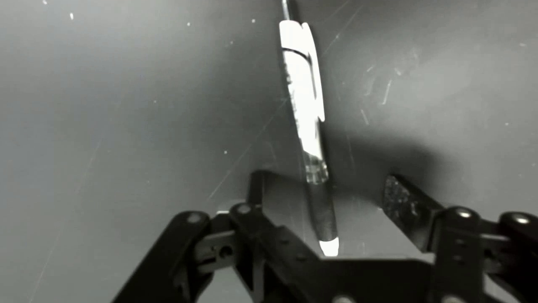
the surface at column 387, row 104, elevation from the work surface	0.0 cm
